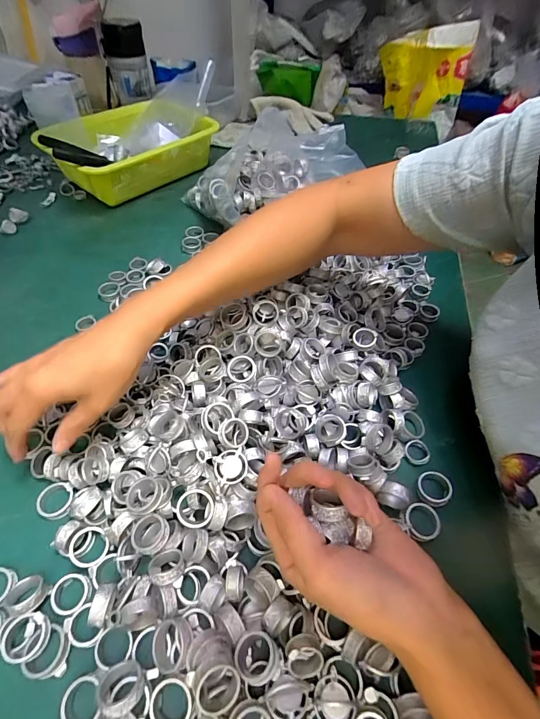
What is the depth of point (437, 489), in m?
0.301
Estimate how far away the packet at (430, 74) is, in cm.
136.1
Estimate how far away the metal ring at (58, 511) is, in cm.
29.3
